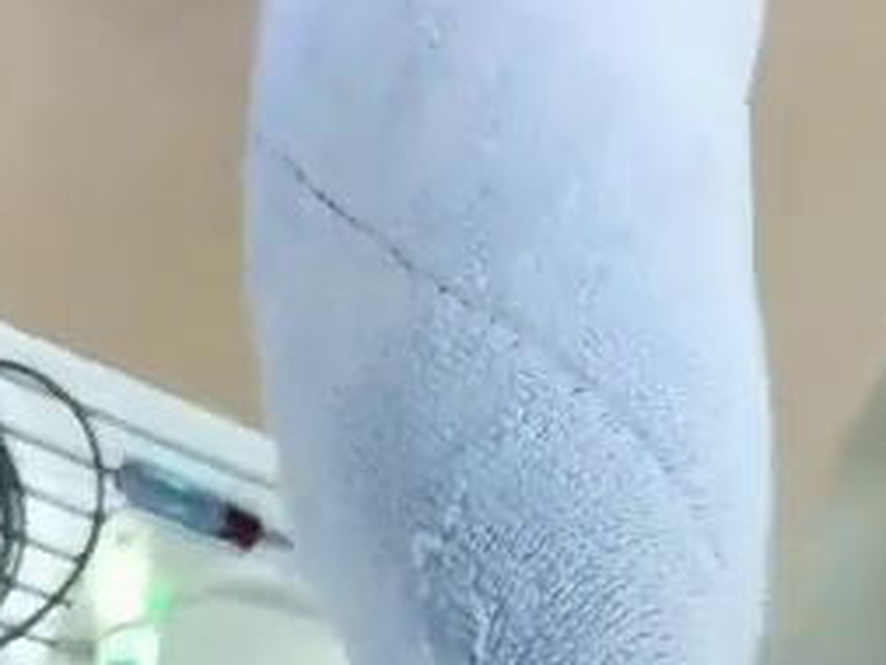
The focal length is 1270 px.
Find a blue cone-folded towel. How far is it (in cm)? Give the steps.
Position in the image: (509, 29)
Edges: (268, 387), (765, 384)
Apparent size = sqrt((765 - 268)**2 + (387 - 384)**2) = 497 px
Actual size ~ 6.6 cm
Distance from the camera = focal length * actual size / apparent size = 1270 * 6.6 / 497 = 16.9 cm
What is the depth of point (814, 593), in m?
1.886
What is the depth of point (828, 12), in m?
0.590
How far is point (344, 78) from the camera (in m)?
0.166
